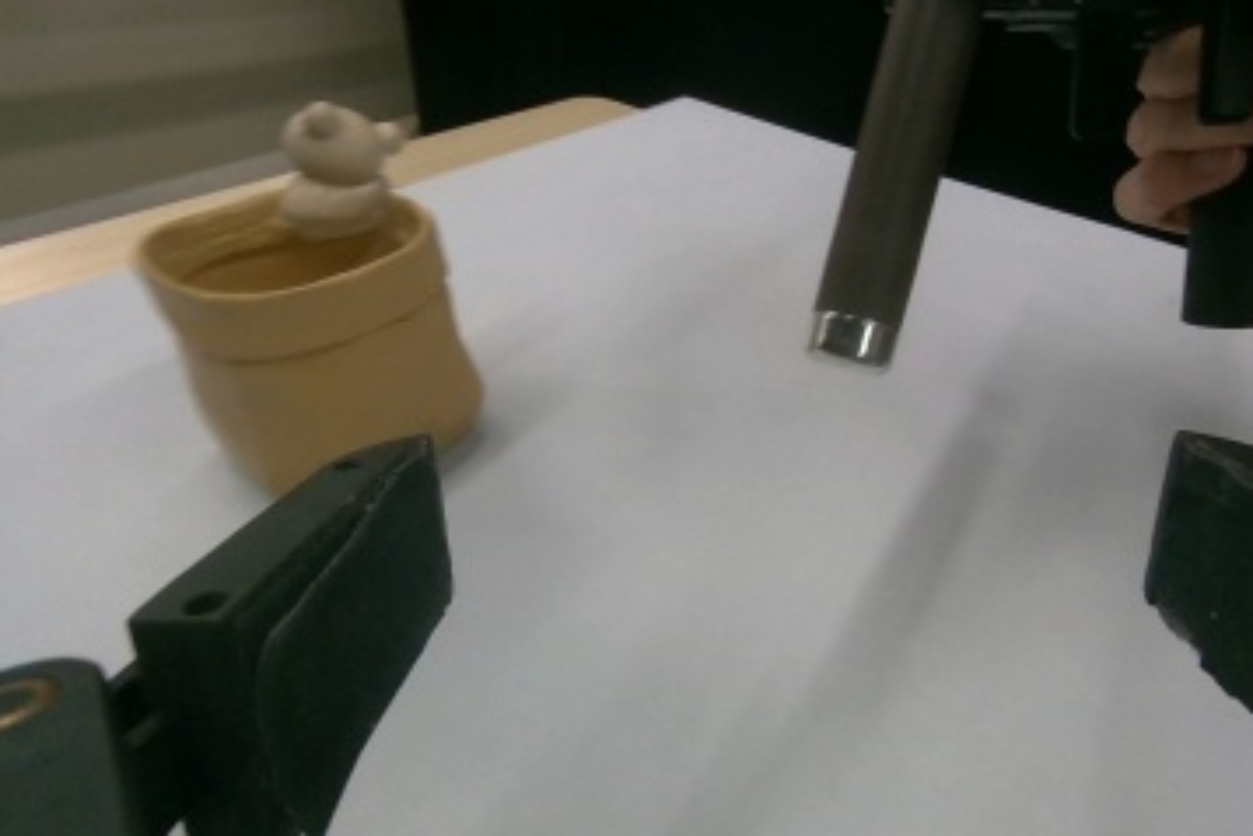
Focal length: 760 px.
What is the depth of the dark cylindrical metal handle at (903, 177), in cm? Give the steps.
Actual size ~ 1.7 cm
Opposite edges: (855, 165), (936, 186)
Apparent size = sqrt((936 - 855)**2 + (186 - 165)**2) = 84 px
Distance = focal length * actual size / apparent size = 760 * 1.7 / 84 = 15.4 cm
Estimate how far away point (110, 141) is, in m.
1.210
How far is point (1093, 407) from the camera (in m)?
0.327
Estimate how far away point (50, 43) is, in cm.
110.4
